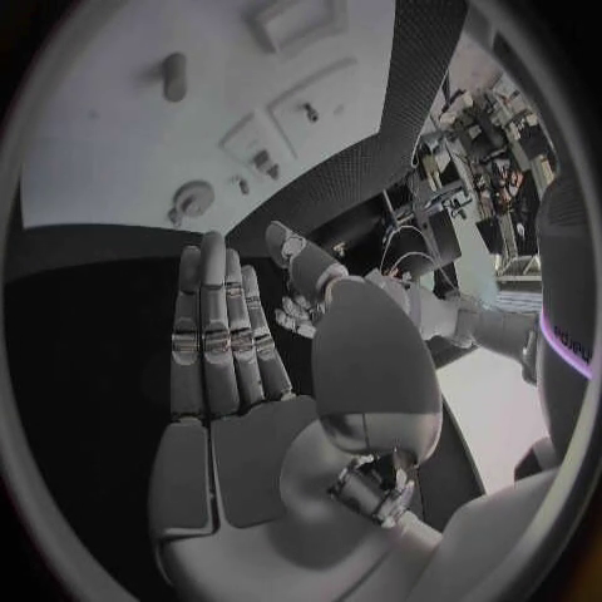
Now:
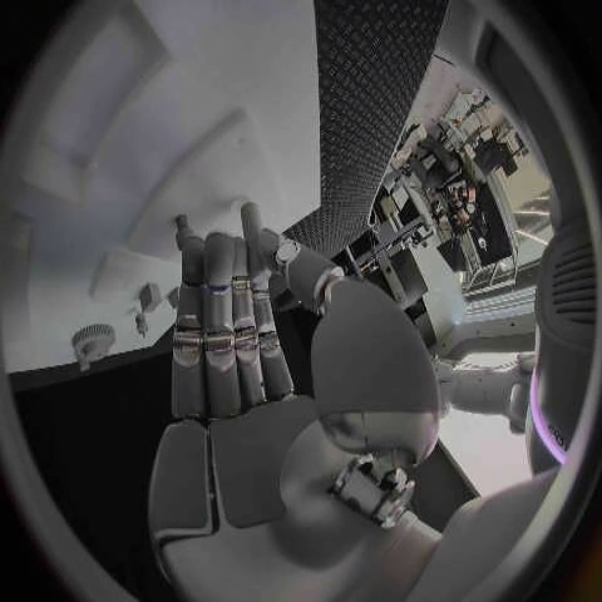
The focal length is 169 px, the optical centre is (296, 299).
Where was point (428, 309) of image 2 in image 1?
[460, 284]
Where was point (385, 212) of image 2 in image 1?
[426, 171]
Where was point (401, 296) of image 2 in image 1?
[435, 255]
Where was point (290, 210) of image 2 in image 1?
[359, 128]
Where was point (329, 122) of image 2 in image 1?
[390, 75]
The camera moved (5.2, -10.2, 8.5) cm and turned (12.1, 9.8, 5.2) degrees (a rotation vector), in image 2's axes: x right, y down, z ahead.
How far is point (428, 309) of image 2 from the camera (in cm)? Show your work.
In image 1: (460, 284)
Lens distortion: too large to triangulate
Depth ≈ 278.7 cm
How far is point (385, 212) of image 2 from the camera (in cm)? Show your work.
In image 1: (426, 171)
Lens distortion: too large to triangulate
Depth ≈ 111.0 cm
